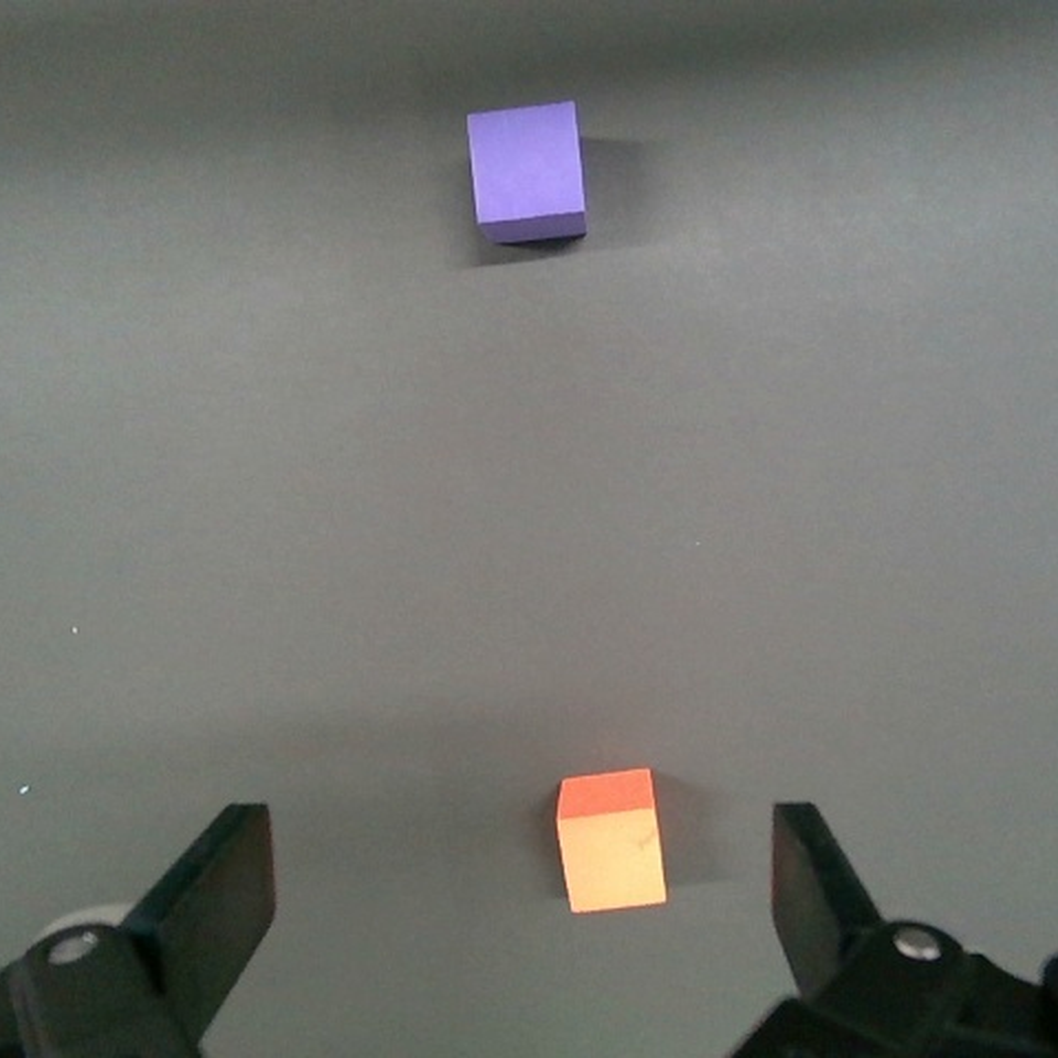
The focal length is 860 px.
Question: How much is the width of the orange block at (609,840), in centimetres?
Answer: About 6.4 centimetres, judging by the image.

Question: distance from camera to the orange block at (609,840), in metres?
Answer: Roughly 0.525 metres.

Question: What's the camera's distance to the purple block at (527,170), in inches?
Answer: Its depth is about 18.8 inches.

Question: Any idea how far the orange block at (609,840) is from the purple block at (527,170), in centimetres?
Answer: 39.9 centimetres

